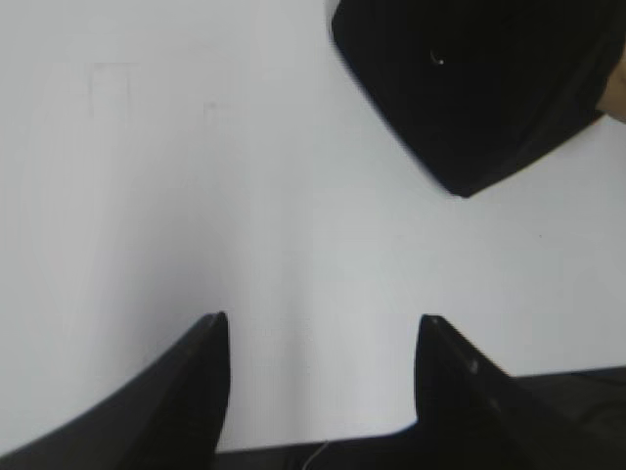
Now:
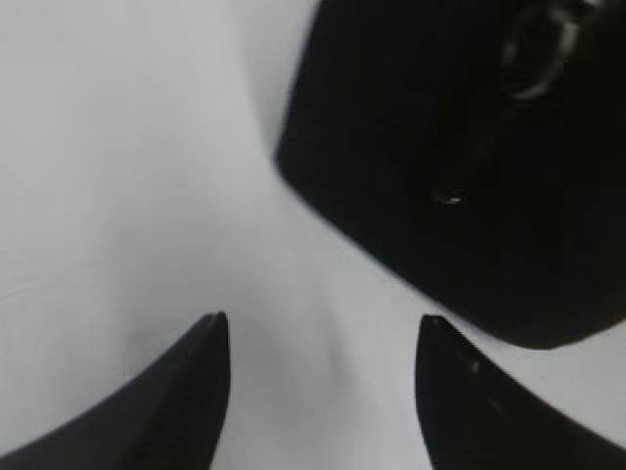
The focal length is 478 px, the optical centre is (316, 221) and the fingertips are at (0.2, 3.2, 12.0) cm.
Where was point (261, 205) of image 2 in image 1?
[312, 66]
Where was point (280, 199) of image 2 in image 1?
[328, 65]
